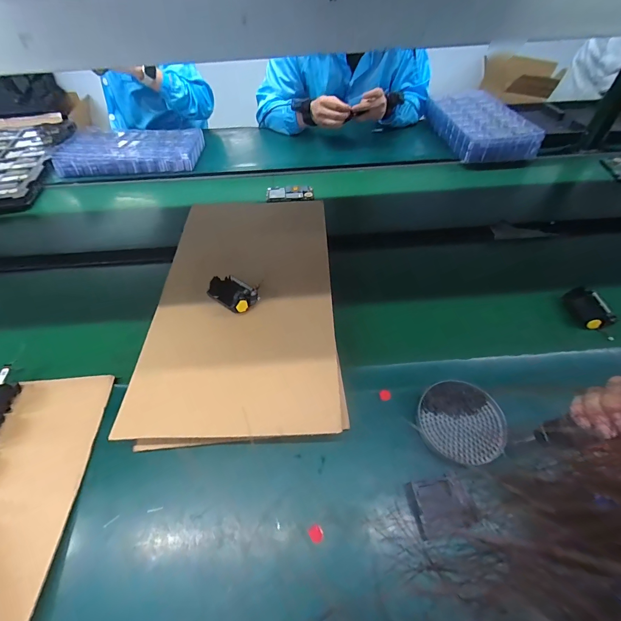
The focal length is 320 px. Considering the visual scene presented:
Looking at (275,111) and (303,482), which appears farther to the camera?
(275,111)

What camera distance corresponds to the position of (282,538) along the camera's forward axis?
388 millimetres

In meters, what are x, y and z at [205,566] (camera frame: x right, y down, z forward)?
(-0.123, 0.300, 0.377)

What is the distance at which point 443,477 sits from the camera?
399 millimetres

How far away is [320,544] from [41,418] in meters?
0.438

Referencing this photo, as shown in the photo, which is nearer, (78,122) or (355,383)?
(355,383)

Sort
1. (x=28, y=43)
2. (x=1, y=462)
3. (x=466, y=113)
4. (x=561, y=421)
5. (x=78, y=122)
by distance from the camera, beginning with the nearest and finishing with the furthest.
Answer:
1. (x=28, y=43)
2. (x=561, y=421)
3. (x=1, y=462)
4. (x=466, y=113)
5. (x=78, y=122)

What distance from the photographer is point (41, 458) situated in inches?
17.61

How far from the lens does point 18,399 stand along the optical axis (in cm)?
49.4

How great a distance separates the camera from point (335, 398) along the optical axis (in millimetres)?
433

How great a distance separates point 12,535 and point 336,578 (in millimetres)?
394

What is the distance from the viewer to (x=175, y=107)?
1036 mm

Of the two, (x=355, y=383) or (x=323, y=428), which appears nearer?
(x=323, y=428)

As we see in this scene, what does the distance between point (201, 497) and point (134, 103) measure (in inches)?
49.89

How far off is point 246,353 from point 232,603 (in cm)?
28.7

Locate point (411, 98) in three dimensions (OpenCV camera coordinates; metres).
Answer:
(0.350, -0.736, 1.120)

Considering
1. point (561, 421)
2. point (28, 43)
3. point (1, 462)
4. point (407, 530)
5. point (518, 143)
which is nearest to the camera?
point (28, 43)

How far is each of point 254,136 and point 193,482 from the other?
1.126 meters

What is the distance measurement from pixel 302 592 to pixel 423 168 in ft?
3.457

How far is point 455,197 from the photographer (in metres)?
0.856

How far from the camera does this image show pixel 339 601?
0.356m

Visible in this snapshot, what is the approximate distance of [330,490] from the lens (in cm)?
41.2

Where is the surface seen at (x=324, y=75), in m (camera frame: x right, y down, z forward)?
(0.046, -0.791, 1.083)
